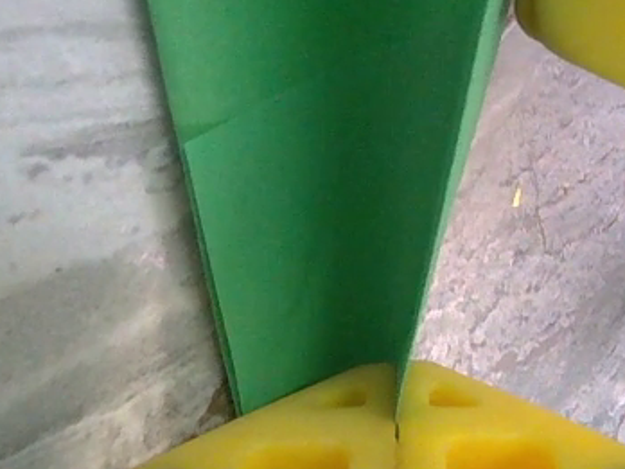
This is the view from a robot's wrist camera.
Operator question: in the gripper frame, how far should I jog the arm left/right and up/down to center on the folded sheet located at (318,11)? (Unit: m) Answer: left 0.008 m, up 0.051 m
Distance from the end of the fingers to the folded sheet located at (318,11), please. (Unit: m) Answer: 0.052 m
